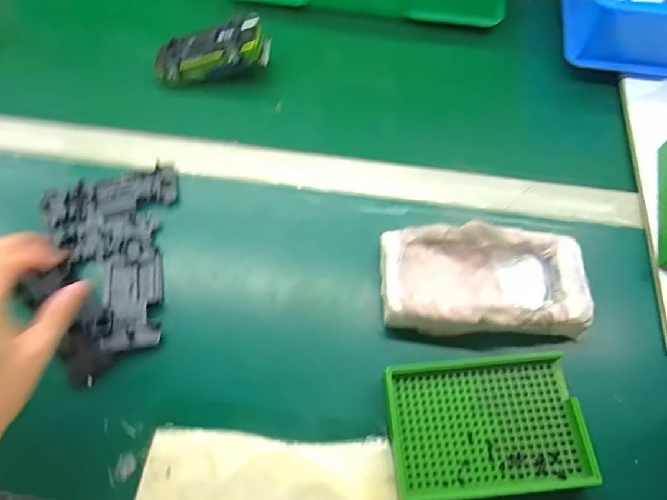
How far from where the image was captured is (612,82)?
18.88 inches

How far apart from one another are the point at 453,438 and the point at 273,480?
13.6 cm

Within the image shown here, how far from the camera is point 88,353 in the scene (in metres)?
0.353

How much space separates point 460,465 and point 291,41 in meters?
0.548

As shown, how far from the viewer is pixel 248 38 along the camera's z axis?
46.8 cm

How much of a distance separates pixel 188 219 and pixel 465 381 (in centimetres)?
29.1

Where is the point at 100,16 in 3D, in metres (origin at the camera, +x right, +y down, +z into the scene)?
(-0.328, -0.329, 0.611)

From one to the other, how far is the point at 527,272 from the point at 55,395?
40.0 cm

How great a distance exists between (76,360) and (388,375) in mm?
254

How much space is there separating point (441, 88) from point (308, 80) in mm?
189

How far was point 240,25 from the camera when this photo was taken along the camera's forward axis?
473 mm

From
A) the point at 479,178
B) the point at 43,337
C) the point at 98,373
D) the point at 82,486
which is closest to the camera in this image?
the point at 43,337

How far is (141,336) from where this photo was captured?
0.354 meters

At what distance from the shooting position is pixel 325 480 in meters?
0.306

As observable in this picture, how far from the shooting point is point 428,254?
1.172ft

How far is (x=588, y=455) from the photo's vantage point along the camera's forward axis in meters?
0.290

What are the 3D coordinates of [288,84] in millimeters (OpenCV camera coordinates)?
(-65, -240, 614)

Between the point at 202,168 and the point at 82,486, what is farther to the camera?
the point at 202,168

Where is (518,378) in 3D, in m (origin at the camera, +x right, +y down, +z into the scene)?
(0.143, 0.100, 0.320)

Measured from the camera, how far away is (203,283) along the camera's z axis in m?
0.389

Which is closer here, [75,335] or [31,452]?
[31,452]

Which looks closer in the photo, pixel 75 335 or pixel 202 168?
pixel 75 335

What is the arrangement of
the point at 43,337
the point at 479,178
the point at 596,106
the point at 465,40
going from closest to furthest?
the point at 43,337 < the point at 479,178 < the point at 596,106 < the point at 465,40
